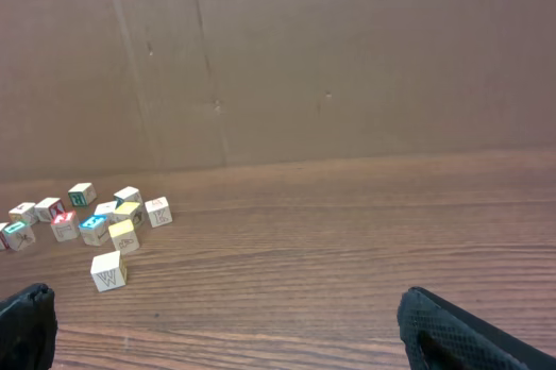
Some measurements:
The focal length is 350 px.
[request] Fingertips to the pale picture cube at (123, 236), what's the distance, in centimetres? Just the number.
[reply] 37.8
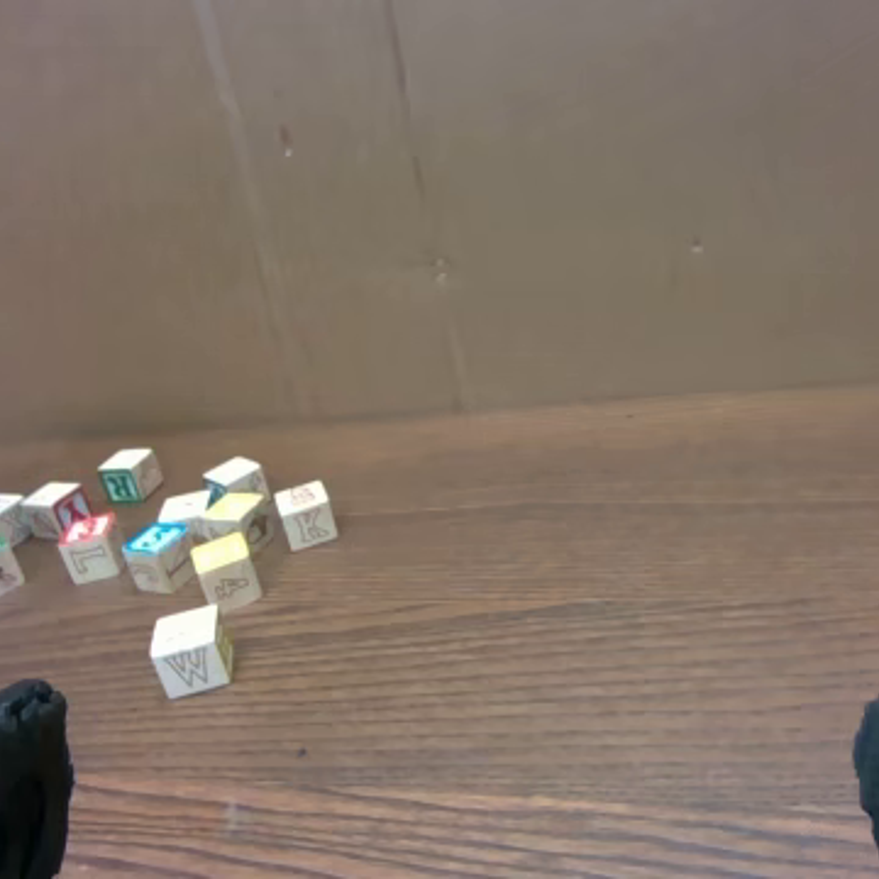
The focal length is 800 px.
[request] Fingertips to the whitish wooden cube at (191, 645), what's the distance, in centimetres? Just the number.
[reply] 32.3
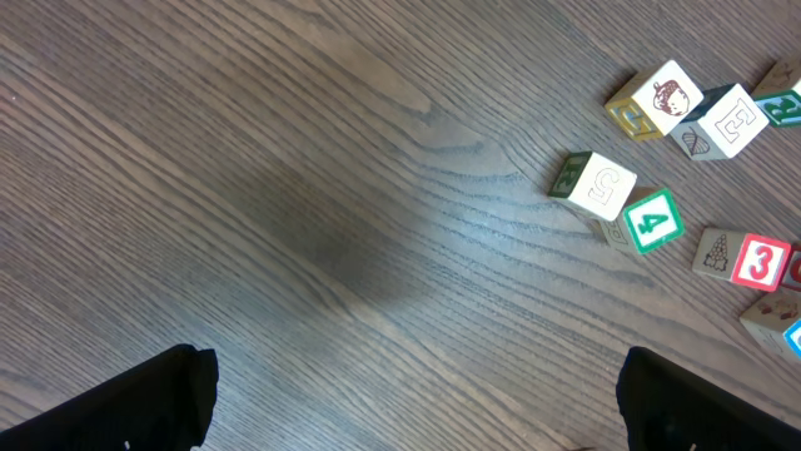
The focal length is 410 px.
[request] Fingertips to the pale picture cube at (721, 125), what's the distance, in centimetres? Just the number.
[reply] 24.0
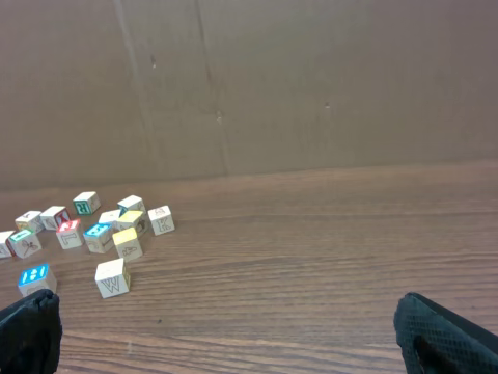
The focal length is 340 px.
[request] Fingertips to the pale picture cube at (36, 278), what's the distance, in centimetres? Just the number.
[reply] 38.9
